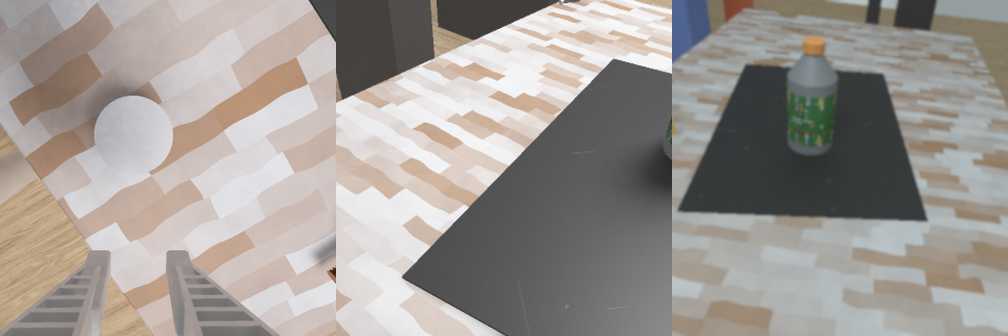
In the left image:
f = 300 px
true distance the cap at (133, 134) to the spot at (164, 242): 3.4 inches
true distance the spot at (301, 104) to the spot at (184, 189): 3.8 inches
true distance the spot at (128, 107) to the spot at (46, 225): 41.2 inches
true distance the spot at (1, 144) to the spot at (20, 303): 25.3 inches
the cap at (133, 134) observed depth: 6.9 inches
depth reading for the spot at (164, 242): 8.6 inches
